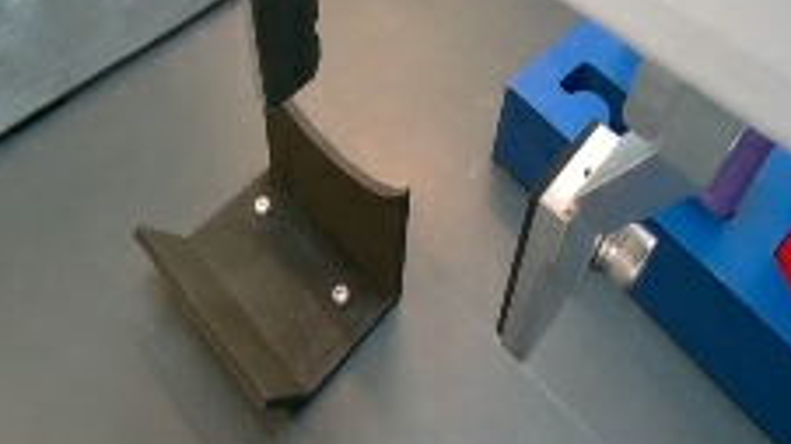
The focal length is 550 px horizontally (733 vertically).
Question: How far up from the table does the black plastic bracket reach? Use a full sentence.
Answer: In this pose, the height of the black plastic bracket is 61 millimeters.

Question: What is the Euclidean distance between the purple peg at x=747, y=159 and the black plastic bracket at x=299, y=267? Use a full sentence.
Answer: distance from the purple peg at x=747, y=159 to the black plastic bracket at x=299, y=267 is roughly 255 millimeters

